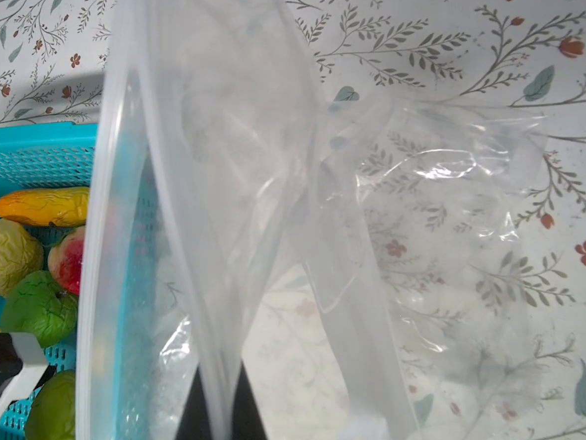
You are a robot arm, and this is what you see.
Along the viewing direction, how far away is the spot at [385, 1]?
Maybe 0.323 meters.
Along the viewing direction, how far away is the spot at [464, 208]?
Maybe 0.309 meters.
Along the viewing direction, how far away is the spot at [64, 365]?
Maybe 0.340 meters.
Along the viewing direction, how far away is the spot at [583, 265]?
Maybe 0.300 meters.
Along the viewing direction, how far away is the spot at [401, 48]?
Maybe 0.320 meters.
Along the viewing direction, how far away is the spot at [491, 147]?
Maybe 0.309 meters.
